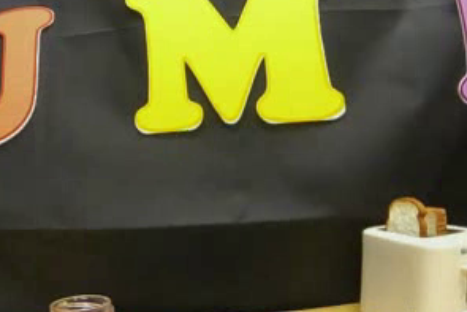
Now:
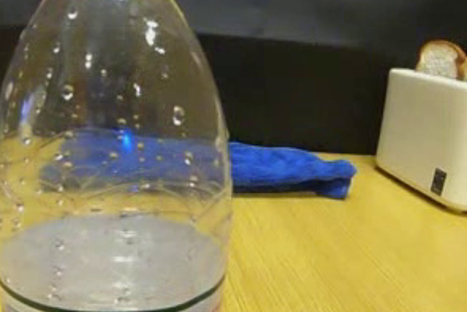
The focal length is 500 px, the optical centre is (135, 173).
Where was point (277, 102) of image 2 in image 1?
[267, 273]
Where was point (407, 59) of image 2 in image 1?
[378, 217]
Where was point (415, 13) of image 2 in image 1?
[382, 170]
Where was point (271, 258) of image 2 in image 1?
out of view
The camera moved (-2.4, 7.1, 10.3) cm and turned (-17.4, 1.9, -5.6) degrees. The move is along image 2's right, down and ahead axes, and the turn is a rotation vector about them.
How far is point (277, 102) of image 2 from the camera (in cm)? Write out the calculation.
In image 1: (267, 273)
Lens distortion: too large to triangulate
Estimated depth ≈ 64.2 cm
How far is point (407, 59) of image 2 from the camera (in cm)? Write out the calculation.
In image 1: (378, 217)
Lens distortion: too large to triangulate
Estimated depth ≈ 61.0 cm
